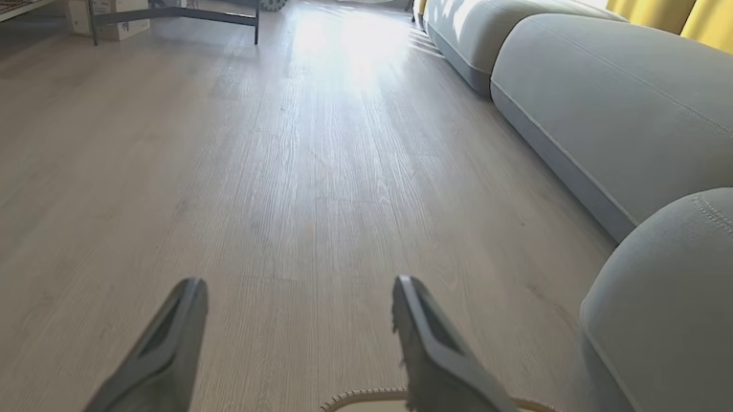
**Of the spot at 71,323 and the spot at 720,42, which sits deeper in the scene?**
The spot at 720,42.

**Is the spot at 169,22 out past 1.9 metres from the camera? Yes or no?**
Yes.

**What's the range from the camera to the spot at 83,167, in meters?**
1.08 metres.

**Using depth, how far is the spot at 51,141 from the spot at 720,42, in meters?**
2.02 metres.

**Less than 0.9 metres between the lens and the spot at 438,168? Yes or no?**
No.

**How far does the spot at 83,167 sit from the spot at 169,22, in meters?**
1.73 metres.

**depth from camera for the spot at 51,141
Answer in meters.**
1.16 metres.

